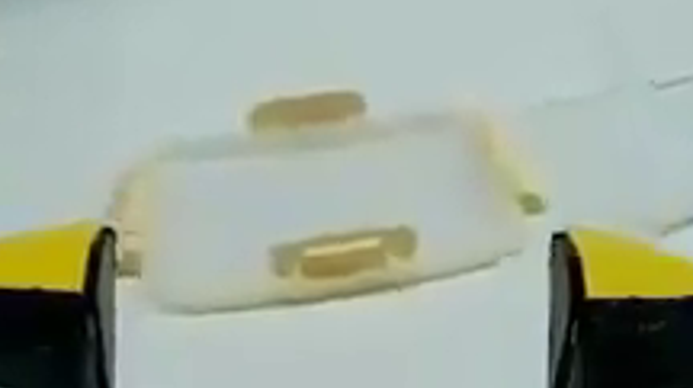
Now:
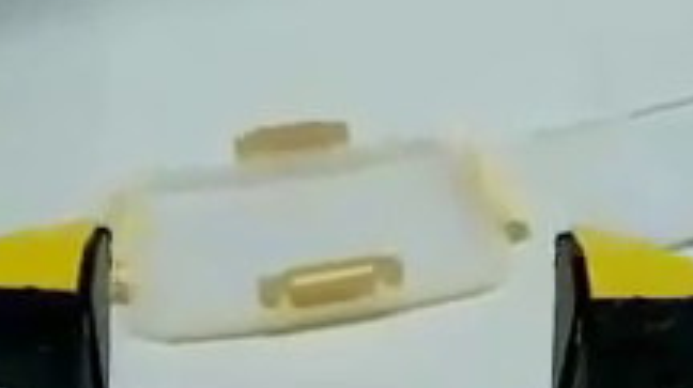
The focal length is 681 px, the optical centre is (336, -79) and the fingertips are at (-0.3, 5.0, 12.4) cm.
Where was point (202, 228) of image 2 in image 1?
[216, 197]
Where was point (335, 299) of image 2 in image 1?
[347, 271]
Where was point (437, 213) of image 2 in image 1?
[450, 185]
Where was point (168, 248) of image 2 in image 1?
[181, 216]
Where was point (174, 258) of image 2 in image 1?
[187, 225]
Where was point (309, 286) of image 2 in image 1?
[321, 258]
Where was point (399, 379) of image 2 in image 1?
[410, 353]
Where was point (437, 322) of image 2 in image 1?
[450, 294]
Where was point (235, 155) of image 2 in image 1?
[249, 126]
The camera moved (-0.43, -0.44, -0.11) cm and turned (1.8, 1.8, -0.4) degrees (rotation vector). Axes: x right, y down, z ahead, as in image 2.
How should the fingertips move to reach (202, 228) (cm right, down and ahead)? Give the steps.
Match in image 1: (216, 197)
Lens distortion: too large to triangulate
Depth ≈ 30.9 cm
Right of the camera ≈ -6.6 cm
Down from the camera ≈ 15.2 cm
Offset = (right, down, depth) - fingertips = (-6.6, 15.2, 30.9) - (-0.3, 5.0, 12.4) = (-6.3, 10.2, 18.5) cm
Would closing now pinch that exact spot? no
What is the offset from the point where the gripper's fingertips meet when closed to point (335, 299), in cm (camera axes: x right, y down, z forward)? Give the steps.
Match in image 1: (347, 271)
Lens distortion: too large to triangulate
Depth ≈ 25.0 cm
Right of the camera ≈ 0.0 cm
Down from the camera ≈ 15.6 cm
Offset = (right, down, depth) - fingertips = (0.0, 15.6, 25.0) - (-0.3, 5.0, 12.4) = (0.3, 10.6, 12.6) cm
Would closing now pinch that exact spot? no
